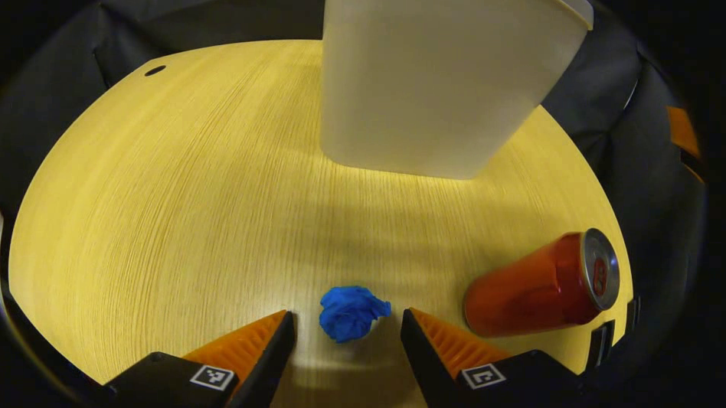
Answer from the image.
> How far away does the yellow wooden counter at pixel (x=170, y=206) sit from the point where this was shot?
I'd estimate 15.7cm.
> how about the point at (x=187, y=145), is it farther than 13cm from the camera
Yes.
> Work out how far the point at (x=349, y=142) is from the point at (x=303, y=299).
Approximately 13.4cm.
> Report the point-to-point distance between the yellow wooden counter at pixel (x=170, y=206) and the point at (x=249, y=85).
~22.3cm
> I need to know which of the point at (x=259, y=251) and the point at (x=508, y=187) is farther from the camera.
I'd go with the point at (x=508, y=187).
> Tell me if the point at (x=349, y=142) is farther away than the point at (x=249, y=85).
No.
